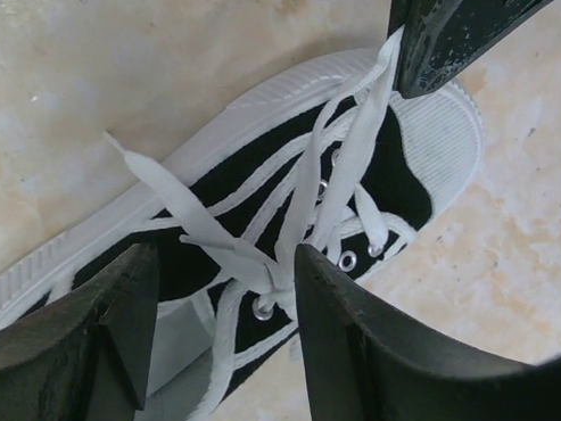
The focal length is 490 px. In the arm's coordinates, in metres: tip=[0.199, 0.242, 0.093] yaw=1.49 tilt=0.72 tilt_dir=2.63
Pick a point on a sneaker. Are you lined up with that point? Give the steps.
Sneaker: pixel (340, 175)
Where the gripper would land if it went straight down: (211, 241)
Offset right in the image ≈ 0.043 m
Offset up in the image ≈ 0.019 m
Image right, in the arm's axes = (cos(yaw), sin(yaw)) = (cos(1.49), sin(1.49)) = (0.081, 0.997)
Image up, in the arm's axes = (-sin(yaw), cos(yaw)) = (-0.997, 0.081)
Move = offset right × image right + offset up × image up = 0.043 × (0.081, 0.997) + 0.019 × (-0.997, 0.081) = (-0.015, 0.044) m
Target = tip + move = (0.199, 0.242) + (-0.015, 0.044) = (0.184, 0.286) m
Length of the move = √((-0.015)² + 0.044²) = 0.046 m
Lined up (within 0.02 m)? 0.046 ≥ 0.02, so no
